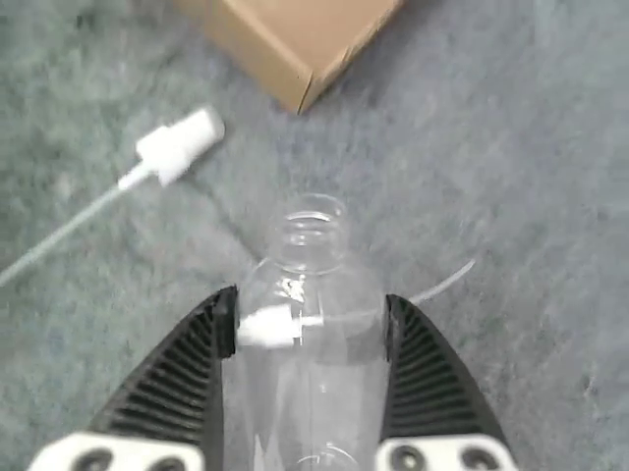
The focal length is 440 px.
how much behind pixel (49, 334) is pixel (378, 78)
I need it in meters.
0.040 m.

I want to know how far pixel (512, 438) is from the camera. I need it in meters.
0.259 m.

I'd like the distance from the camera to pixel (66, 76). I need it in meters.
0.243 m.

What's the camera's distance to pixel (422, 235) (meters)?
0.262 m.

What's the straight distance from pixel (586, 342) over to pixel (476, 210) (meters)?
0.106 m.

